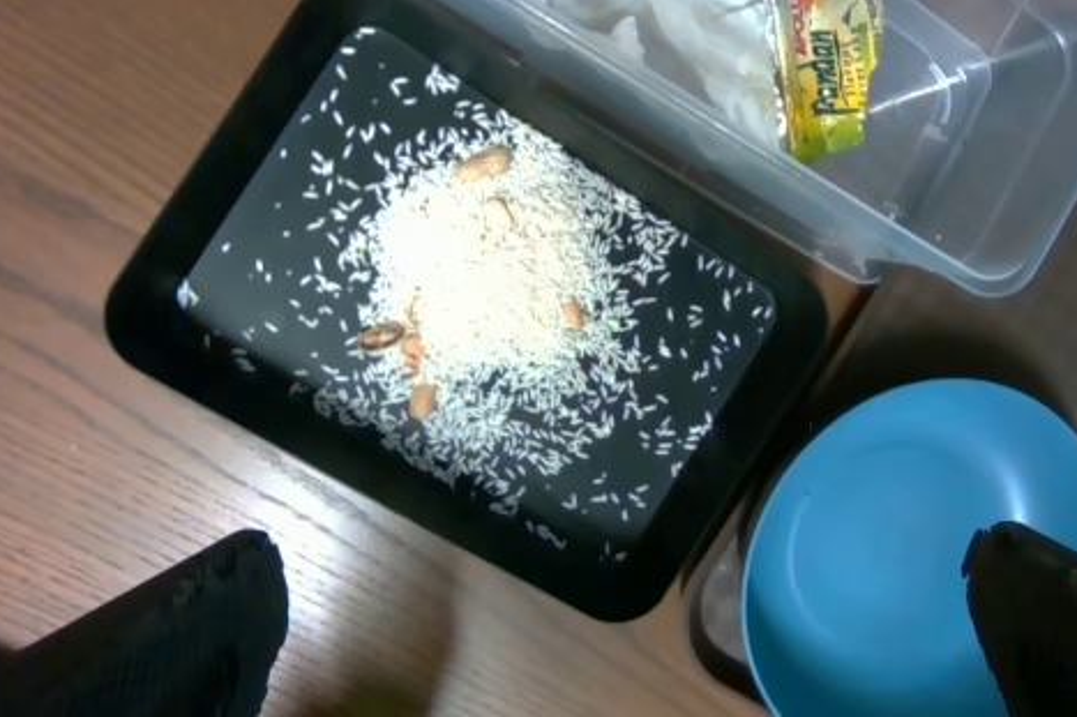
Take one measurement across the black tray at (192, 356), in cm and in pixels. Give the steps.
True size ~ 29.7 cm
Edges: (209, 142), (752, 461)
Apparent size = sqrt((752 - 209)**2 + (461 - 142)**2) = 630 px
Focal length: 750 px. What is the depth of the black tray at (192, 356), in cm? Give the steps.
Depth = focal length * true size / apparent size = 750 * 29.7 / 630 = 35.4 cm
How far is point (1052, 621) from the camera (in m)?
0.079
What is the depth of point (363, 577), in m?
0.362
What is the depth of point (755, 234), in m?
0.380
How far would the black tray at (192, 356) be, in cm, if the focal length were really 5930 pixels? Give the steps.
Depth = focal length * true size / apparent size = 5930 * 29.7 / 630 = 279.6 cm
